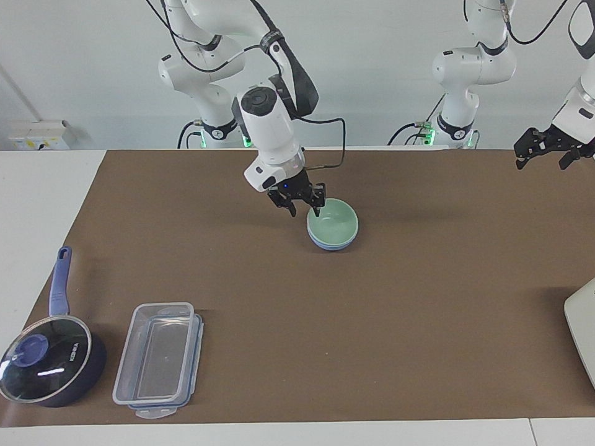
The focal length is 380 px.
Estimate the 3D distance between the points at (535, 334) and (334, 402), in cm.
49.7
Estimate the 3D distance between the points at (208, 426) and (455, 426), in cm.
50.3
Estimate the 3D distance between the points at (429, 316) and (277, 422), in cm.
41.4
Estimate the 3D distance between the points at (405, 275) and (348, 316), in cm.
18.4
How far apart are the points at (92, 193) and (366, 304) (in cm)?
86.0
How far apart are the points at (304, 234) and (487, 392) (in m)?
0.583
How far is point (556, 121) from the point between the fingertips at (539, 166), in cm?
20.3
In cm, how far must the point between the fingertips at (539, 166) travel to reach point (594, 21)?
29.5
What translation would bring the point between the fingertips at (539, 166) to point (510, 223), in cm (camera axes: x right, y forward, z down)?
7.4, 29.8, 11.8
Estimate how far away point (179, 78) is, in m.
1.080
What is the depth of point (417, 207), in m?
1.111
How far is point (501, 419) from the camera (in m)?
0.788
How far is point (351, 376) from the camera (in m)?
0.839
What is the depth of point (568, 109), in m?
0.592
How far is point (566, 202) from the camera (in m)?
1.138
